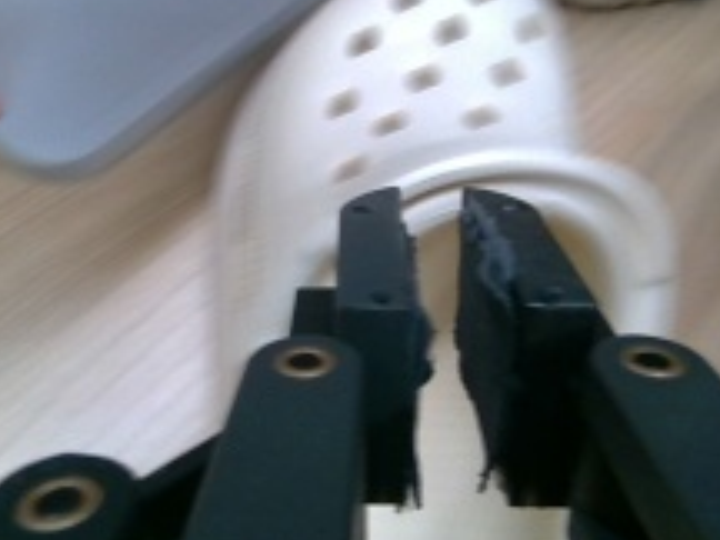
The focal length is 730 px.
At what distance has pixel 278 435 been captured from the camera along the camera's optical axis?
0.213ft

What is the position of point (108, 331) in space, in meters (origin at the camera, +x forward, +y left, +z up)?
(0.222, 0.077, -0.019)

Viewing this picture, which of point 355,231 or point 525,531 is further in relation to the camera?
point 525,531

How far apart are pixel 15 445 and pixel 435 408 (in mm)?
123

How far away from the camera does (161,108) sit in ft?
0.824

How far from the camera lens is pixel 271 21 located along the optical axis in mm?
274

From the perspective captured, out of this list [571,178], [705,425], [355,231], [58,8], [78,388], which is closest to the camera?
[705,425]

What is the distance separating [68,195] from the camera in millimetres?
239

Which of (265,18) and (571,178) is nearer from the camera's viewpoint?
(571,178)

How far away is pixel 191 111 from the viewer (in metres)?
0.260

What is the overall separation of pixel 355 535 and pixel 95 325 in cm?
18.5

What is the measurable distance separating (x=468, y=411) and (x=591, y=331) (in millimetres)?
155

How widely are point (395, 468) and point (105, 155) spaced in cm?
19.1

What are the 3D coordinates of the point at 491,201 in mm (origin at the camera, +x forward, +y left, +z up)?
(113, -21, 11)

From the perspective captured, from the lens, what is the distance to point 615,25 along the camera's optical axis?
31.5 cm

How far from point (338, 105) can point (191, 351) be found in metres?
0.089

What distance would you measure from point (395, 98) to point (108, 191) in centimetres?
10.8

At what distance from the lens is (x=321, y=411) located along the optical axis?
6.8 centimetres

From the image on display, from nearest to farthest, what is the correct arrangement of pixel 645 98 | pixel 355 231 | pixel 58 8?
pixel 355 231
pixel 58 8
pixel 645 98

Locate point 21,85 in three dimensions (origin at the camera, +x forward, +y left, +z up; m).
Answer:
(0.243, 0.115, 0.063)

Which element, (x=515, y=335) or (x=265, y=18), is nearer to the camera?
(x=515, y=335)

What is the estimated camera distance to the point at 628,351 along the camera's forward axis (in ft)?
0.250

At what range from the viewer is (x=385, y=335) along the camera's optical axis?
0.269 feet
